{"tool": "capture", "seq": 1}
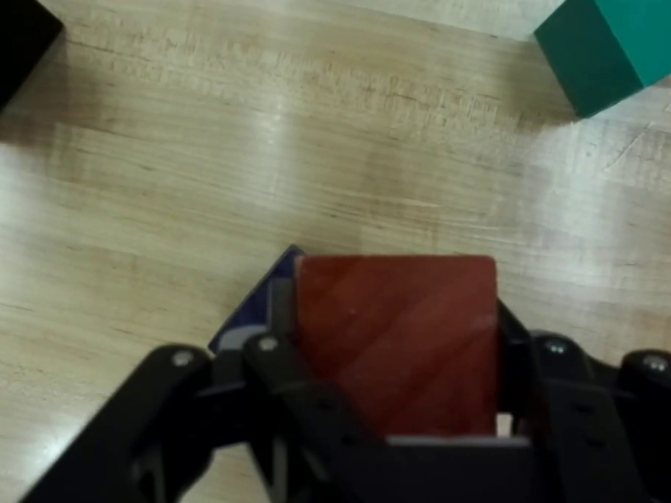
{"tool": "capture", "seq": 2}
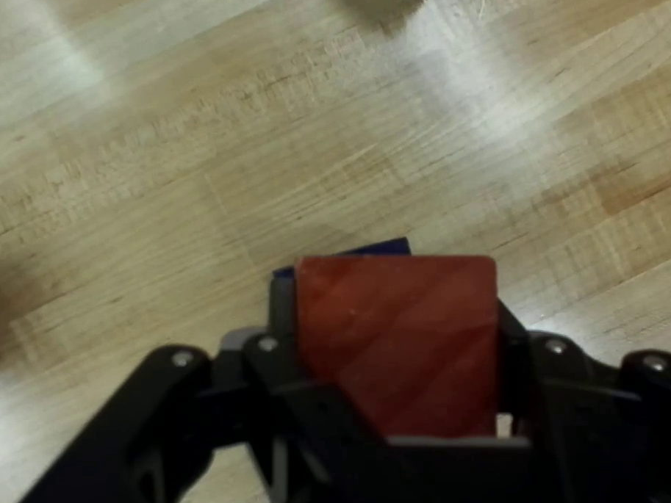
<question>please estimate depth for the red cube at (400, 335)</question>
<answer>5.2 inches</answer>
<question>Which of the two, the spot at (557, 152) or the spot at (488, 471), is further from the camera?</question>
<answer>The spot at (557, 152)</answer>
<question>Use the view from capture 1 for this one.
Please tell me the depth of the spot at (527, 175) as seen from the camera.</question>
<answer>10.0 inches</answer>
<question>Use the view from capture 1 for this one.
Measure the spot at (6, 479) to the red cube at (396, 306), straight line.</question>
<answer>9.2 inches</answer>
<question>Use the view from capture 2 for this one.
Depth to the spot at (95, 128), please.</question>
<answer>9.1 inches</answer>
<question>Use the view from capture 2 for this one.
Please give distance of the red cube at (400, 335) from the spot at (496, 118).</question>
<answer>6.2 inches</answer>
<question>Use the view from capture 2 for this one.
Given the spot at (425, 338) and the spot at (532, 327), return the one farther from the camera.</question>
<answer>The spot at (532, 327)</answer>
